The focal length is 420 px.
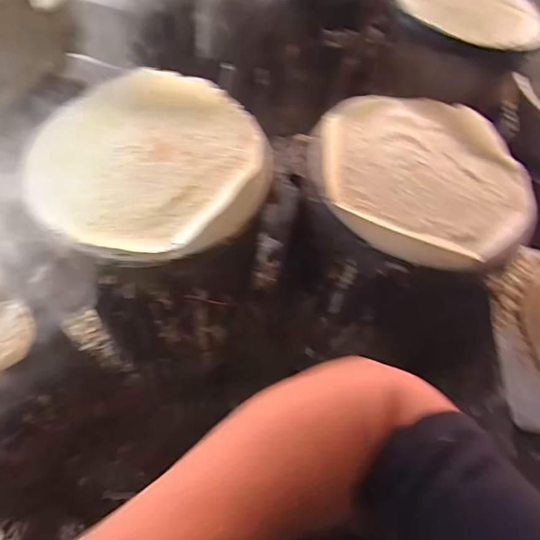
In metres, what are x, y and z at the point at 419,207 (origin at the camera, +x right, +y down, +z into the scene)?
(0.243, -0.102, 0.679)

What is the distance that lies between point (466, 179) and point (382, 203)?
0.157 meters

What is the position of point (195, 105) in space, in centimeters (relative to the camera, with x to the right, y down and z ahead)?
(-12.9, -28.5, 70.9)

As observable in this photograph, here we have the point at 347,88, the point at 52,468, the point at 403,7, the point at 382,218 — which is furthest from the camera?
the point at 347,88

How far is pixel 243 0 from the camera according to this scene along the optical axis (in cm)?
108.2

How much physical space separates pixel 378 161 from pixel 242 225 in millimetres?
257

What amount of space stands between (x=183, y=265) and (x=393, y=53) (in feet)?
2.690

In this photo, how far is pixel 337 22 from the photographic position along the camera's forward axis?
3.627 ft

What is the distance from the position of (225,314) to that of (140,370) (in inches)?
15.62

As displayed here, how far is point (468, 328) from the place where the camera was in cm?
92.0

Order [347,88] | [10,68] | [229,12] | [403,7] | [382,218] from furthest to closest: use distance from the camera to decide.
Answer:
1. [347,88]
2. [229,12]
3. [403,7]
4. [10,68]
5. [382,218]

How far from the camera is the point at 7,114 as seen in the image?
2.863 feet

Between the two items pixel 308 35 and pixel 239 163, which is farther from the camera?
pixel 308 35

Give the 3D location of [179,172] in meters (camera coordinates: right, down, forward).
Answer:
(-0.143, -0.154, 0.652)

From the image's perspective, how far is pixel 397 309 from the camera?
1.114 m

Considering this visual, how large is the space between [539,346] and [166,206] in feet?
2.415

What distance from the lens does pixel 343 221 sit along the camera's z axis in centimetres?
65.3

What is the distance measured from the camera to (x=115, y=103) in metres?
0.697

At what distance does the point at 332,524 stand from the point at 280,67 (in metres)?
1.204

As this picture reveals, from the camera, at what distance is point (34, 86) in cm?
87.8

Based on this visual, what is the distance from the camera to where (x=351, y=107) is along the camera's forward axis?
2.507 ft

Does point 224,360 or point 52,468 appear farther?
point 224,360
